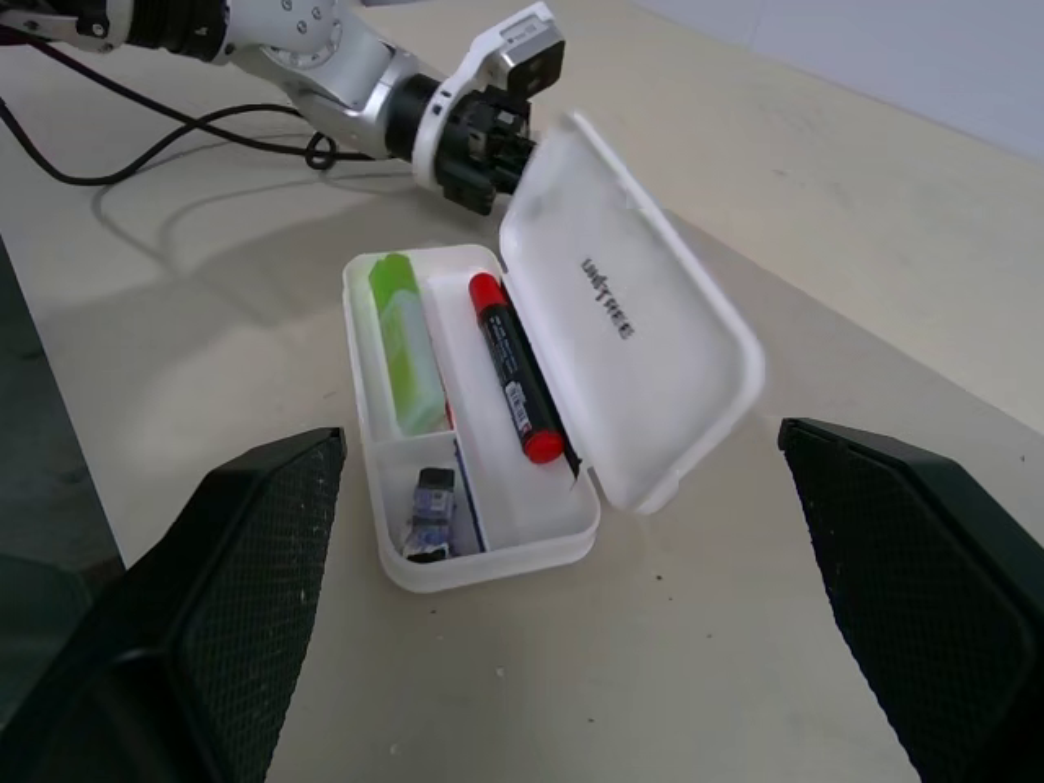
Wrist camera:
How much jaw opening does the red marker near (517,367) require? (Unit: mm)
19 mm
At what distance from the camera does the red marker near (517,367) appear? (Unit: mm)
294 mm
